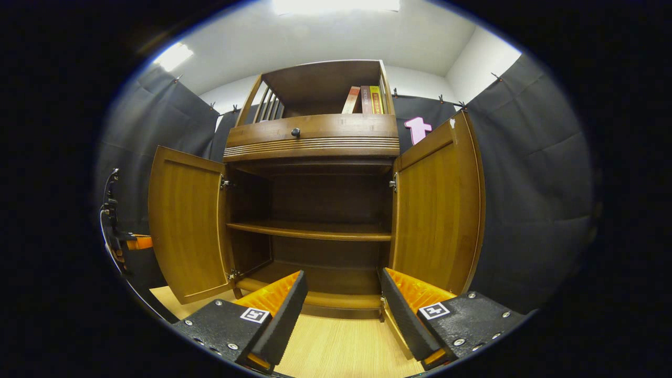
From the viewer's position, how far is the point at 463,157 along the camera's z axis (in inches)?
6.24

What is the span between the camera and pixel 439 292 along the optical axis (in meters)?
0.08

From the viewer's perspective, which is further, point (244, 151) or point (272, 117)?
point (272, 117)

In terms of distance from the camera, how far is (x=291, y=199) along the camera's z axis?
832mm

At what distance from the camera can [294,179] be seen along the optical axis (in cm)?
84.4

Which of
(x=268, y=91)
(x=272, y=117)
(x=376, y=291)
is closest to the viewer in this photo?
(x=376, y=291)

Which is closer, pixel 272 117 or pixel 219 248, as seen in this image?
pixel 219 248

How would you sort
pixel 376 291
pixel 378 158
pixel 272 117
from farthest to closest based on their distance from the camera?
pixel 272 117 → pixel 376 291 → pixel 378 158

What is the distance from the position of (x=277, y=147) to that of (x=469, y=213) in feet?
1.61

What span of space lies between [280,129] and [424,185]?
0.44 m

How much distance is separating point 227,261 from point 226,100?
6.443 ft

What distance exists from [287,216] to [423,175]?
701 mm

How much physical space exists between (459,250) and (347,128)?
42.9cm

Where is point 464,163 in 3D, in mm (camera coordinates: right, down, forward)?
(152, -40, 157)

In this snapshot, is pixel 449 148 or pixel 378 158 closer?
pixel 449 148

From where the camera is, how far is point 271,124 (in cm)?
48.0

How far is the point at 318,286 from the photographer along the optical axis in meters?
0.60

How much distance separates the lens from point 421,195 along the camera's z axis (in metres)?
0.29

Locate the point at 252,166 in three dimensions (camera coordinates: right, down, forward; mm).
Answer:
(-297, -103, 526)

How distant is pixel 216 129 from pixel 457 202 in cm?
144.3

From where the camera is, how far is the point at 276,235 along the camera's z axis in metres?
0.86

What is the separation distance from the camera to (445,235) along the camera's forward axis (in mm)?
196

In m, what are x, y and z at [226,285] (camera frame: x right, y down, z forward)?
(-0.417, 0.392, 0.432)
